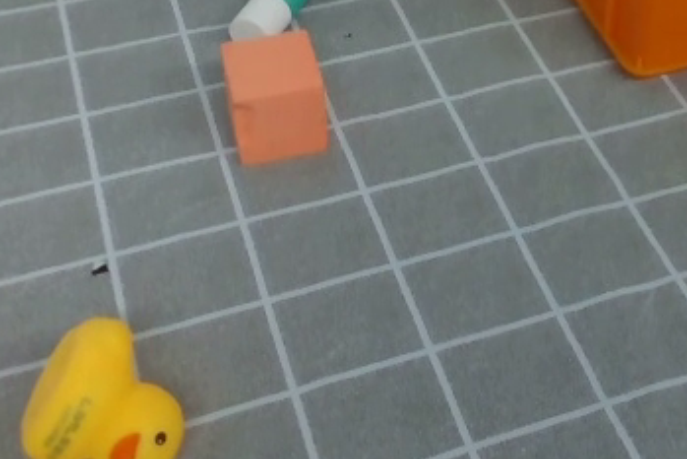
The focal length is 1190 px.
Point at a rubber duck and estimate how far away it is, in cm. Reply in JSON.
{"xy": [93, 412], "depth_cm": 36.3}
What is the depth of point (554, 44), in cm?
55.2
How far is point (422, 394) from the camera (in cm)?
40.9
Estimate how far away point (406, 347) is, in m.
0.423
